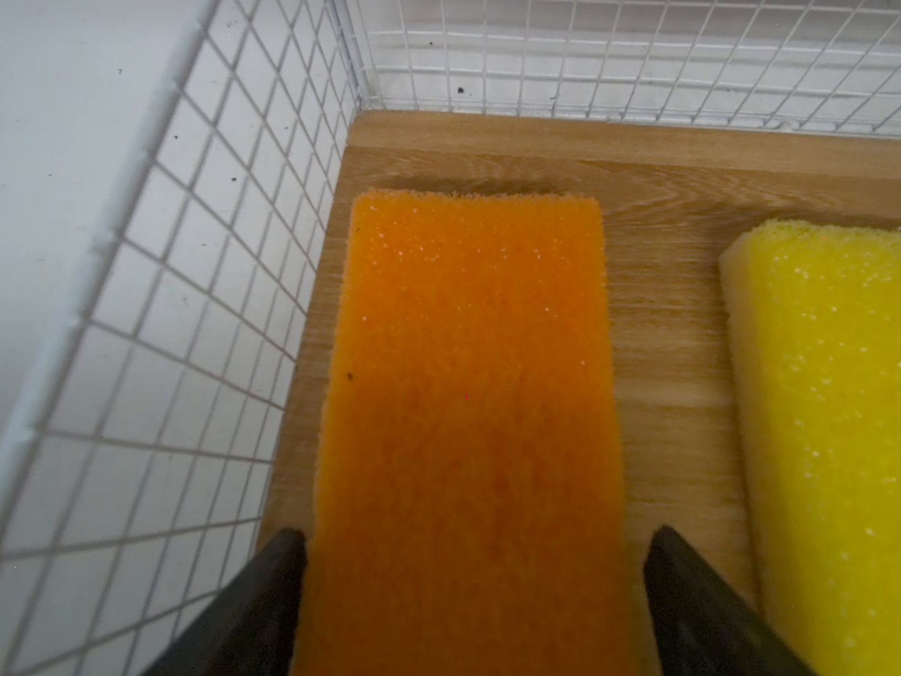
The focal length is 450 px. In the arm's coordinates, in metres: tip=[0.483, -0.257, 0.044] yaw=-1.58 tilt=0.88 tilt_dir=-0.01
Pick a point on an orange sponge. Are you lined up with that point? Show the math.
Orange sponge: at (467, 577)
Where the gripper would land if lowered straight down: (467, 551)
Gap right in the picture ~ 0.000 m
Gap up in the picture ~ -0.004 m
Picture right, in the arm's axes = (cos(yaw), sin(yaw)) = (cos(-1.58), sin(-1.58)) = (-0.009, -1.000)
Picture up, in the arm's axes = (-sin(yaw), cos(yaw)) = (1.000, -0.009)
Move = gap right * picture right + gap up * picture up = 0.000 * (-0.009, -1.000) + (-0.004) * (1.000, -0.009) = (-0.004, 0.000) m
Goal = tip + move = (0.483, -0.257) + (-0.004, 0.000) = (0.479, -0.257) m
Distance to move = sqrt((-0.004)**2 + 0.000**2) = 0.004 m
Lined up (within 0.02 m)? 0.004 < 0.02, so yes
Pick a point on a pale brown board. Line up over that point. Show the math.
Pale brown board: at (684, 188)
Where the gripper would land if lowered straight down: (467, 551)
Gap right in the picture ~ 0.071 m
Gap up in the picture ~ 0.097 m
Picture right, in the arm's axes = (cos(yaw), sin(yaw)) = (cos(-1.58), sin(-1.58)) = (-0.009, -1.000)
Picture up, in the arm's axes = (-sin(yaw), cos(yaw)) = (1.000, -0.009)
Move = gap right * picture right + gap up * picture up = 0.071 * (-0.009, -1.000) + 0.097 * (1.000, -0.009) = (0.096, -0.072) m
Goal = tip + move = (0.483, -0.257) + (0.096, -0.072) = (0.579, -0.329) m
Distance to move = sqrt(0.096**2 + (-0.072)**2) = 0.120 m
Already lined up (within 0.02 m)? 0.120 >= 0.02, so no
